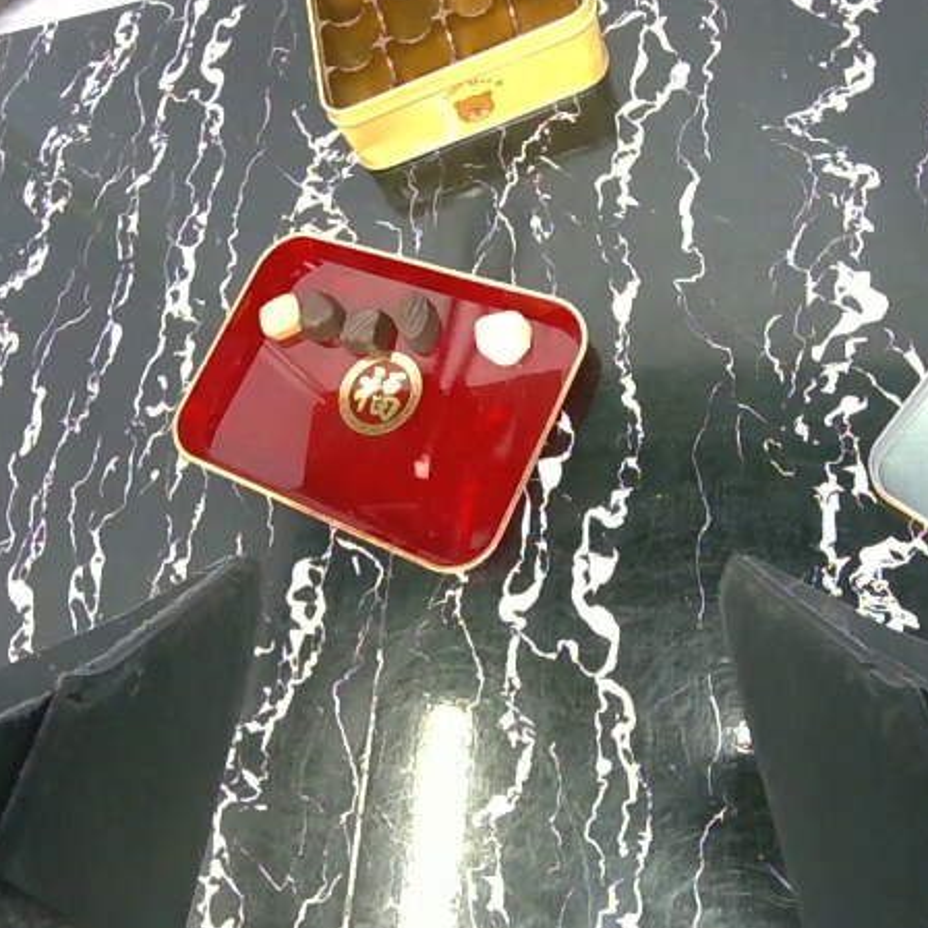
Suppose the gold emblem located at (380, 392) stays put and the gripper edges right from the camera's view. Does the gap between them shrink?
1. yes
2. no
=> 2.
When listing objects in order starting from the image's left edge, does the gold emblem come after or before the gripper?
1. before
2. after
=> 1.
